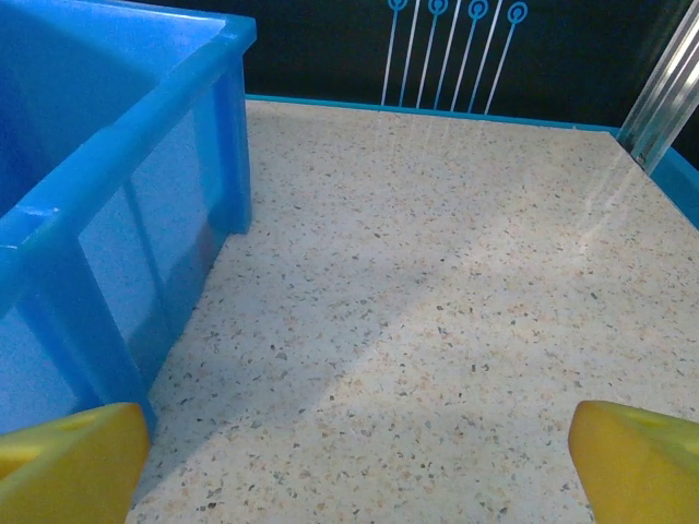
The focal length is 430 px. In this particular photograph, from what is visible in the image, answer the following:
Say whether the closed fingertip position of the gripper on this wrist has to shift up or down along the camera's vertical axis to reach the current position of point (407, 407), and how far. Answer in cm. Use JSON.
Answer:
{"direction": "down", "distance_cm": 2.9}

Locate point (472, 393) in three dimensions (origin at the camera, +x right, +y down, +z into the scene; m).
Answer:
(0.057, 0.060, 0.201)

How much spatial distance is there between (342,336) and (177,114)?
12.6 centimetres

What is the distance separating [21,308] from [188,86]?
0.098 m

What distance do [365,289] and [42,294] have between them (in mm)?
164

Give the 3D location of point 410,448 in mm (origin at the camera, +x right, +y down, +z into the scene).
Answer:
(25, 77, 179)

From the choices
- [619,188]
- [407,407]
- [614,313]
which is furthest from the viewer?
[619,188]

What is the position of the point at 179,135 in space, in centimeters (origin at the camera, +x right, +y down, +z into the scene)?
(-6.9, -5.3, 17.1)

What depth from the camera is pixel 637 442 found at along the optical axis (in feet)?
0.240

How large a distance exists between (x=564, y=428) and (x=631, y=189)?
0.811 feet

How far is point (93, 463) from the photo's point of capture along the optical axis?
0.076m

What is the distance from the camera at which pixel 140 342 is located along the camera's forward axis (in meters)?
0.167

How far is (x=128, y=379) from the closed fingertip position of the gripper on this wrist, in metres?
0.091

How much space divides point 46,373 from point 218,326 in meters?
0.105

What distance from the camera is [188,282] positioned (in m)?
0.208

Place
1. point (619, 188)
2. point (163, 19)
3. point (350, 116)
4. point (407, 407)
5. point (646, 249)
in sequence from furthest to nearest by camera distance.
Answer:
point (350, 116) → point (619, 188) → point (646, 249) → point (163, 19) → point (407, 407)

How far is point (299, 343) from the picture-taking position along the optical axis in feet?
0.696

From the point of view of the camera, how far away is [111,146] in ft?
0.395

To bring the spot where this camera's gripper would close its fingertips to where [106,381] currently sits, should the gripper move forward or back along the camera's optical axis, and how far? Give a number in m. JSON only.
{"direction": "forward", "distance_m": 0.038}

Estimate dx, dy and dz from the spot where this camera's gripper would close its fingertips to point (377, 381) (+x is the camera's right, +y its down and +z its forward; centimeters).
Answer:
(1.1, 2.0, 10.8)

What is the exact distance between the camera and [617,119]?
0.454 meters

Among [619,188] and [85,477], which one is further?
[619,188]

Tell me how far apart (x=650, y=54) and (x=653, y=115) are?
0.057 m

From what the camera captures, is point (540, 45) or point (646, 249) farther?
point (540, 45)

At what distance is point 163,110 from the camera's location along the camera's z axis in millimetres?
141

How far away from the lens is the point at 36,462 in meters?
0.066
